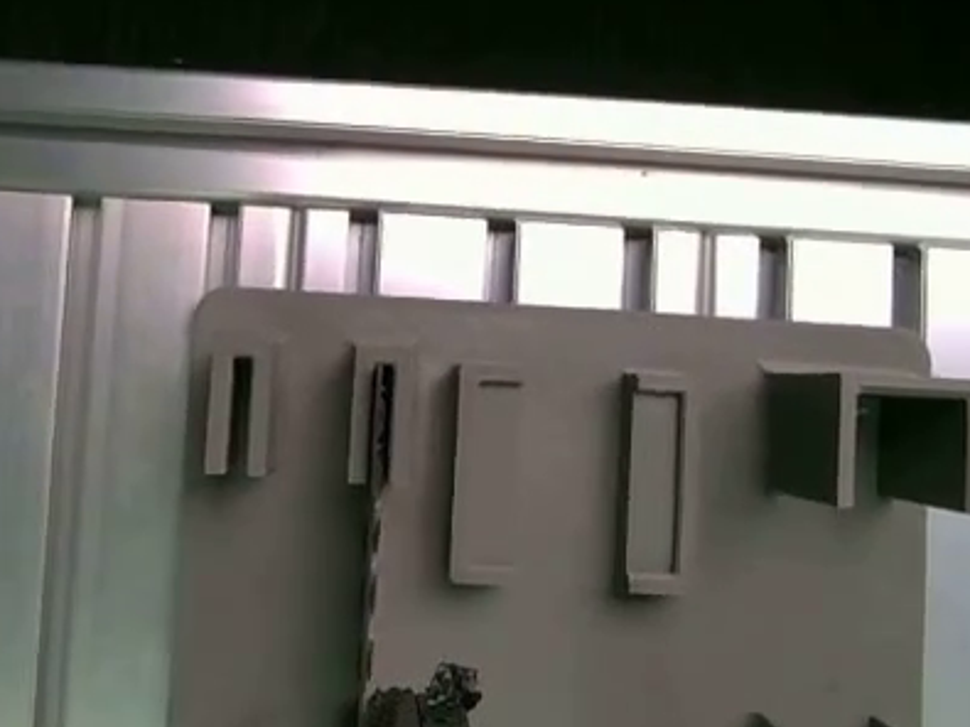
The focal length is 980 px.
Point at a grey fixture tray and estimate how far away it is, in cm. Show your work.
Position in the image: (632, 514)
Edges: (184, 563), (921, 608)
Size in pixels = √((921 − 184)² + (608 − 563)²) = 738 px
True size ≈ 20.6 cm
Depth = focal length × true size / size in pixels = 980 × 20.6 / 738 = 27.4 cm
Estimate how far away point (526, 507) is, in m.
0.268
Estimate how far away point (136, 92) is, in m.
0.277
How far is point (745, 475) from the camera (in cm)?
27.0
